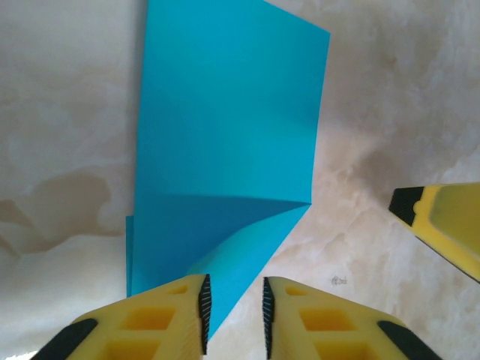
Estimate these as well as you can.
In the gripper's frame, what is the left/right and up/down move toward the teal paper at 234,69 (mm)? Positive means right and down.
-2, -59

